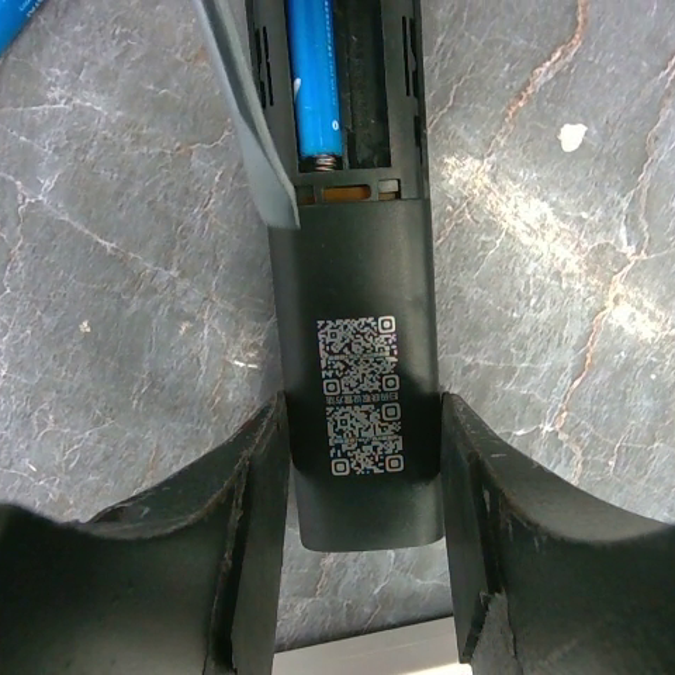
(1) what's the forward distance to the blue battery located at column 312, row 45 from the fingertips along the approach axis
Options: 2.4 cm | 4.8 cm | 1.2 cm | 9.5 cm
Solution: 4.8 cm
(2) Sideways distance, fingertips to the blue battery located at column 312, row 45?
Solution: left 1.1 cm
